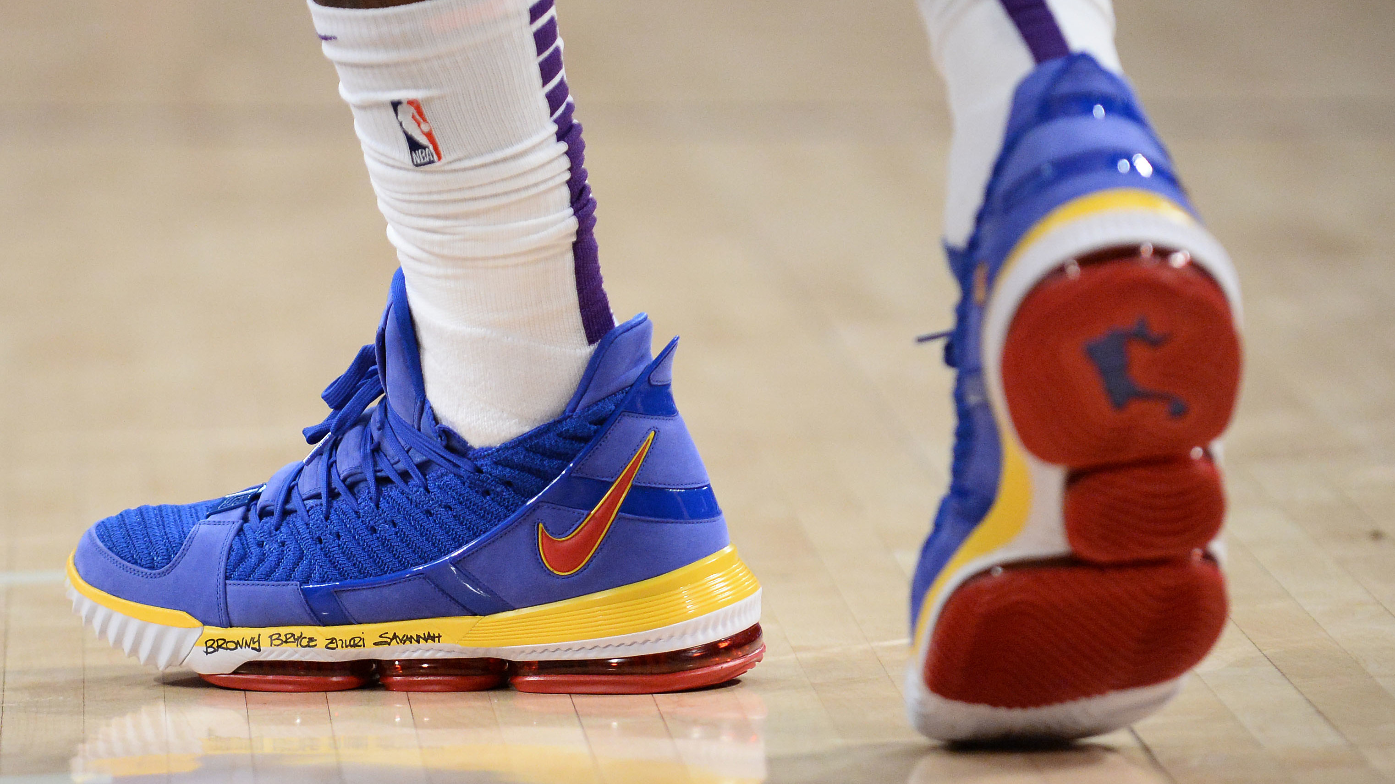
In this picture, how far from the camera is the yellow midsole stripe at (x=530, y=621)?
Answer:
110.7 cm.
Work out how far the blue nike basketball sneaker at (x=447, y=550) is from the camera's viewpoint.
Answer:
110.4 cm.
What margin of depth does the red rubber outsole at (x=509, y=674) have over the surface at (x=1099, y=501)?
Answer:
23.2 cm.
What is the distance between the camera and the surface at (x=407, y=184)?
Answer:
107.8 cm.
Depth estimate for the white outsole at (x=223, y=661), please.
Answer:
112.2 cm.
